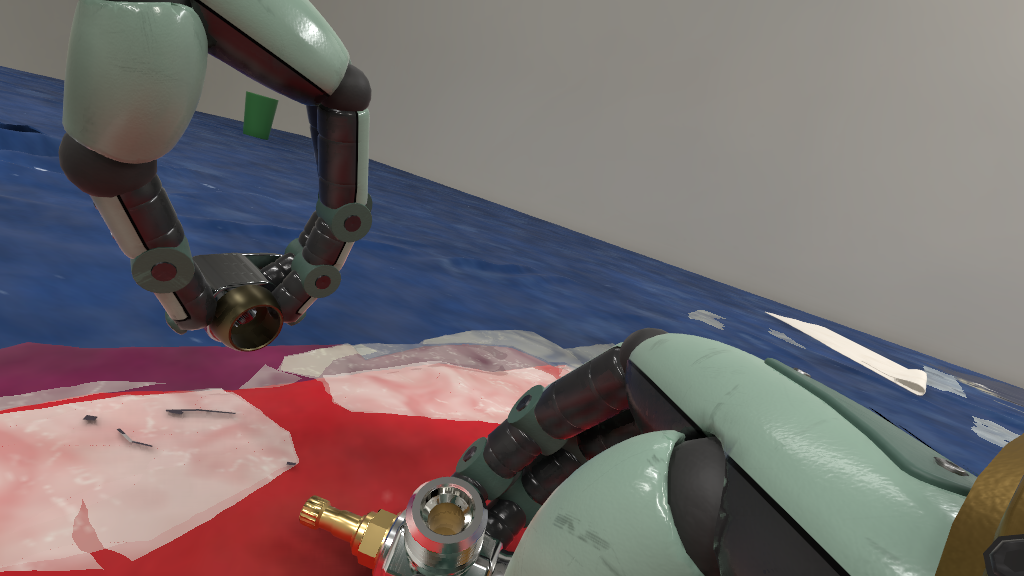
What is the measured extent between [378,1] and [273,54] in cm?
187.3

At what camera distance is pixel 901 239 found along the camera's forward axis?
0.980 metres

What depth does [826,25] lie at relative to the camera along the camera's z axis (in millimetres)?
1040

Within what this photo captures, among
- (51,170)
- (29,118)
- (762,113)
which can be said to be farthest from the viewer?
(762,113)

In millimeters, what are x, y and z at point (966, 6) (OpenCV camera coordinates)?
(760, -471, 922)

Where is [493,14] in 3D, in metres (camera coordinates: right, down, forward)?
(-0.050, -0.740, 1.492)

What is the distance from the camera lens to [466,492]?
0.129 meters

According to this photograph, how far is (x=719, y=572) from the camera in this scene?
0.070 metres

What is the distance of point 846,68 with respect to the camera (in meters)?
1.023

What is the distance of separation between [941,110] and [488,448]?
3.749 ft

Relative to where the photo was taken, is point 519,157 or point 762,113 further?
point 519,157

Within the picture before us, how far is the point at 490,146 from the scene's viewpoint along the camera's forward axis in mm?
1508

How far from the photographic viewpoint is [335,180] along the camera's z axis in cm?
16.0

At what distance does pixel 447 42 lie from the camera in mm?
1590

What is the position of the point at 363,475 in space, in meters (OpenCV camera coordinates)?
(-0.050, 0.063, 0.186)

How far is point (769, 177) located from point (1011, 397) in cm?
53.7

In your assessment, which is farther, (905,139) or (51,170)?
(905,139)

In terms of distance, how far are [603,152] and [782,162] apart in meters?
0.394

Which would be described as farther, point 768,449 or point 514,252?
point 514,252

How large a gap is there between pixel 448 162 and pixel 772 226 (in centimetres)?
89.4

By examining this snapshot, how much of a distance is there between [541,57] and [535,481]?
1.410 metres

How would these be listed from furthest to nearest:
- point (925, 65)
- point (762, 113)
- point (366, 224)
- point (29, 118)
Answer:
point (762, 113)
point (925, 65)
point (29, 118)
point (366, 224)

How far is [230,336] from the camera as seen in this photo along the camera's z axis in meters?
0.162
